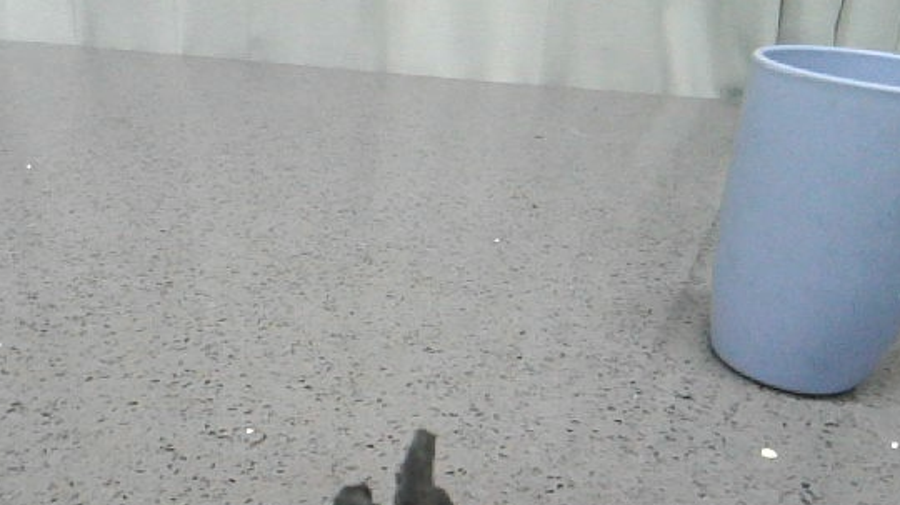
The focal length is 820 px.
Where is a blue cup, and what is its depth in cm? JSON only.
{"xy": [824, 255], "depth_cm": 25.5}
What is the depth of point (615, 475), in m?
0.239
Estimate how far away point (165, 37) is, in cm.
72.9
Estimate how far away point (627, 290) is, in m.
0.357
